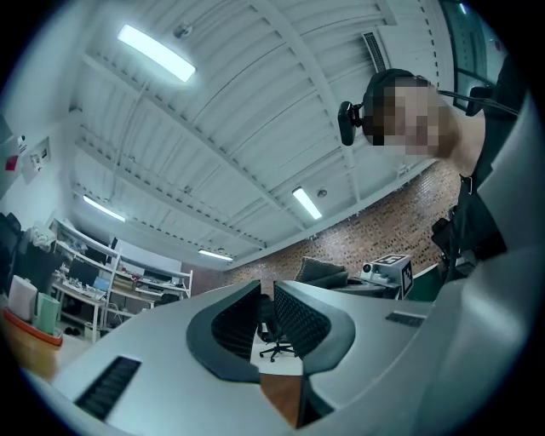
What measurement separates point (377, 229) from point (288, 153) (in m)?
2.617

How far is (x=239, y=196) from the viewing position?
260.5 centimetres

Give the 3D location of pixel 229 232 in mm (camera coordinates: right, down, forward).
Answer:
(-1132, 441, 3346)

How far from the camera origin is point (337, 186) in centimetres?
281.2

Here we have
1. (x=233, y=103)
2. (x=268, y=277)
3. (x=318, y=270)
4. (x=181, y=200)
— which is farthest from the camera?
(x=268, y=277)

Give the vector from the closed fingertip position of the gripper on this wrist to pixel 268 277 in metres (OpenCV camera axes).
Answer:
(-0.101, 1.820, 3.637)

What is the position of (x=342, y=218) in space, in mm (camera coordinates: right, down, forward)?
(1865, 50, 3129)

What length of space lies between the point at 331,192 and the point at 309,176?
851 millimetres

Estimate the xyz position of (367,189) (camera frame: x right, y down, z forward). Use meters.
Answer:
(2.552, -0.723, 2.934)

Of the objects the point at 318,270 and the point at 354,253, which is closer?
the point at 318,270

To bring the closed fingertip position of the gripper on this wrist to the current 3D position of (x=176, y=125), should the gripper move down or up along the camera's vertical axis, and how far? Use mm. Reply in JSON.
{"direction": "up", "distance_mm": 1201}

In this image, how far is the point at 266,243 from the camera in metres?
4.354

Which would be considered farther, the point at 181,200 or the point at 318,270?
the point at 181,200

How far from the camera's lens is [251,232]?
373.2 cm

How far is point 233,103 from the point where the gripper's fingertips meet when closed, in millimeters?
2010

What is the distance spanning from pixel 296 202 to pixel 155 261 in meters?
5.660

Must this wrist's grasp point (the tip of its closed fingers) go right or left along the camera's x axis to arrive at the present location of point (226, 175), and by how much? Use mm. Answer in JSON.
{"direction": "left", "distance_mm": 817}

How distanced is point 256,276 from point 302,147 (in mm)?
3879

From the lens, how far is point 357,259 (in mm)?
2521

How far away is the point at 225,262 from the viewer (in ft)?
16.428

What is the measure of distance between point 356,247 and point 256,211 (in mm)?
2510

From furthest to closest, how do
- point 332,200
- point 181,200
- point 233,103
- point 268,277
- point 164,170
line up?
point 268,277 > point 332,200 > point 181,200 > point 164,170 > point 233,103

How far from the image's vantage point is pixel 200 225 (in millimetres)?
3157

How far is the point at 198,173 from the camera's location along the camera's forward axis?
6.574 ft

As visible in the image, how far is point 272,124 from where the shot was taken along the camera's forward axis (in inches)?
64.62

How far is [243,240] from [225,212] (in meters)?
1.187

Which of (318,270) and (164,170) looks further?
(164,170)
